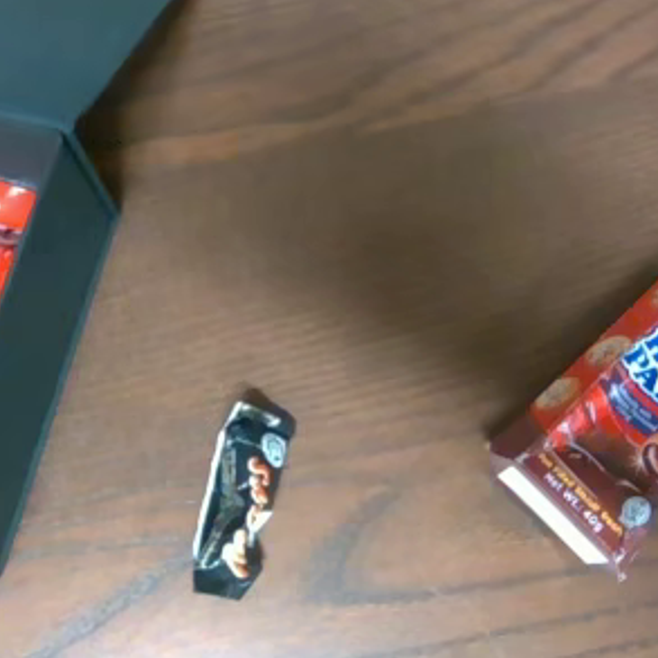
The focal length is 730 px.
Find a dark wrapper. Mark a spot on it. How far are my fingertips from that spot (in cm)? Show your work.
Where the fingertips would meet: pixel (337, 616), depth ≈ 9.5 cm
Dark wrapper: pixel (252, 441), depth ≈ 31.8 cm
Ahead = object depth - fingertip depth = 31.8 - 9.5 = 22.3 cm
Right of the fingertips ≈ -3.7 cm
Down from the fingertips ≈ 0.5 cm
Straight-line distance = √(ahead² + right² + down²) = √(22.3² + (-3.7)² + 0.5²) = 22.6 cm
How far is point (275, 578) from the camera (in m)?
0.325
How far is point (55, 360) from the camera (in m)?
0.325
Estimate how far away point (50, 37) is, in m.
0.306
